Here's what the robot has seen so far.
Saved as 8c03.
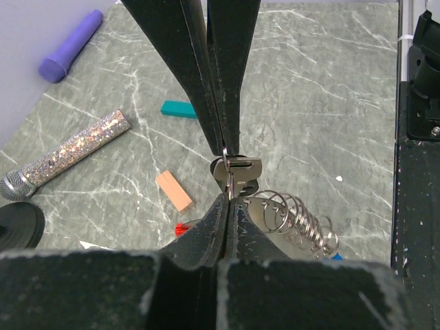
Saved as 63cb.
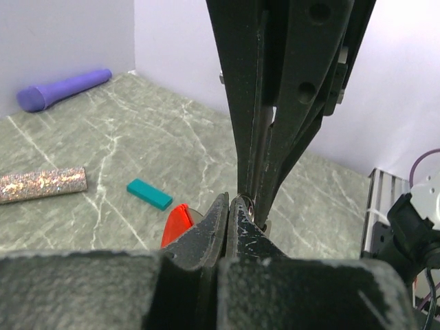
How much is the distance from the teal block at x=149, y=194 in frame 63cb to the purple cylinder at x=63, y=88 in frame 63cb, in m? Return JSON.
{"answer_m": 0.354}
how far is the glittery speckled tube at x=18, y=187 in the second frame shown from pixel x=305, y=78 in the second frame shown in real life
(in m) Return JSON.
{"answer_m": 0.460}
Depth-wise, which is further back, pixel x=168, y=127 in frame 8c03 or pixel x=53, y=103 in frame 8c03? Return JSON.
{"answer": "pixel x=53, y=103 in frame 8c03"}
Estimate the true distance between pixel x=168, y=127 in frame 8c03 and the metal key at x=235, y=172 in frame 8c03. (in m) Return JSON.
{"answer_m": 0.416}
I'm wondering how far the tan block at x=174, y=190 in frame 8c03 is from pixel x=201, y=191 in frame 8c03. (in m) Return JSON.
{"answer_m": 0.041}
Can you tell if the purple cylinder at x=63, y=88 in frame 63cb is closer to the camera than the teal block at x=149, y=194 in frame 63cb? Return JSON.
{"answer": false}
